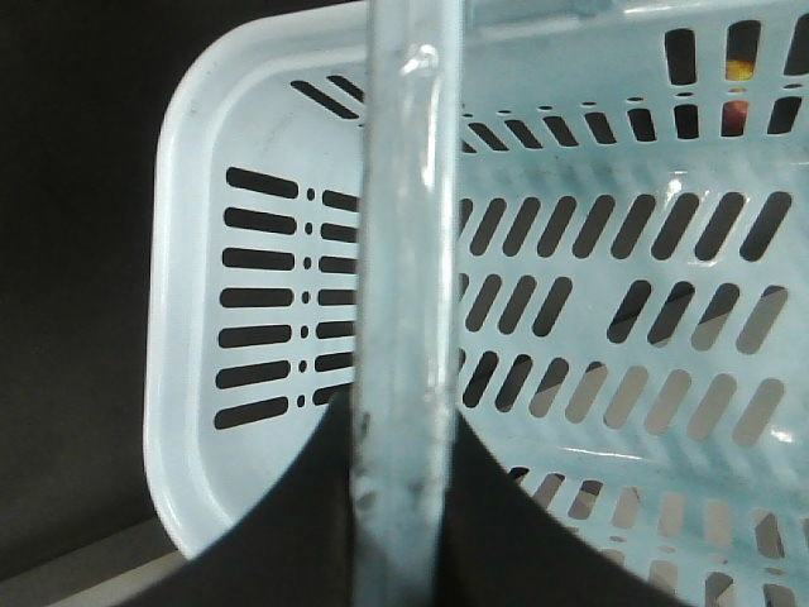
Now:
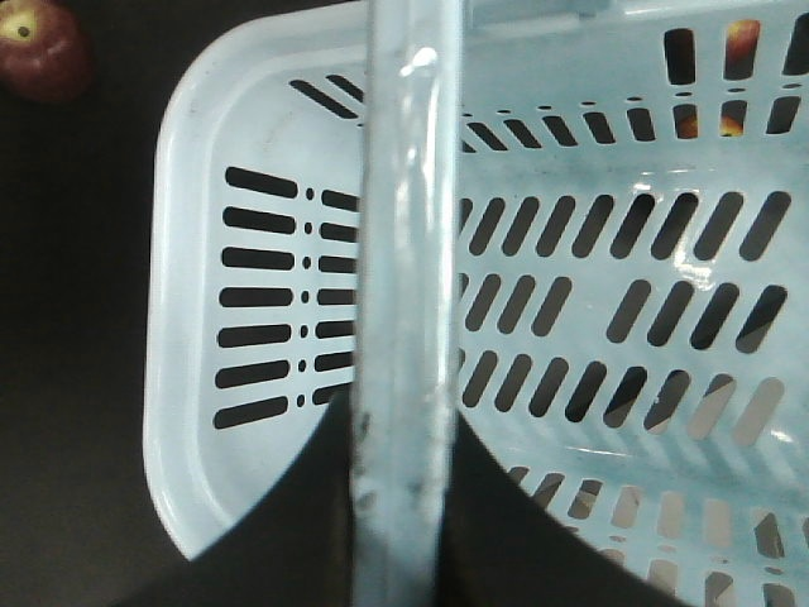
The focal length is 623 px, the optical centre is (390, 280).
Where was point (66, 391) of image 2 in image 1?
[96, 265]
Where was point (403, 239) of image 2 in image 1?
moved
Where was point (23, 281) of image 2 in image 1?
[64, 161]
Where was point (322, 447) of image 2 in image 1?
on the gripper
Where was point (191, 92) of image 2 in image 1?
moved
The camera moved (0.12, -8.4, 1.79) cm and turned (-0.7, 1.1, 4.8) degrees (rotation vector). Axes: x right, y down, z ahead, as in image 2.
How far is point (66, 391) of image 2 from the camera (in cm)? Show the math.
Match in image 1: (96, 265)
Lens distortion: small
Without the rotation = (96, 265) rotated by (0.7, -1.1, -4.8) degrees = (81, 283)
Shift in y = 283 - 391 = -108 px
Pixels from centre = 283 - 280 = 3 px
Depth = (focal length * move down - pixels from centre * move ahead) / shift = (623 * (-8.4) - 3 * 1.79) / (-108) = (-5233.2 - 5.37) / (-108) = -5238.57 / (-108) = 48.5 cm
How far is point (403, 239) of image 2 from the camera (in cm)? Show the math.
Match in image 1: it moved, so can't triangulate
Depth ~ 8.6 cm
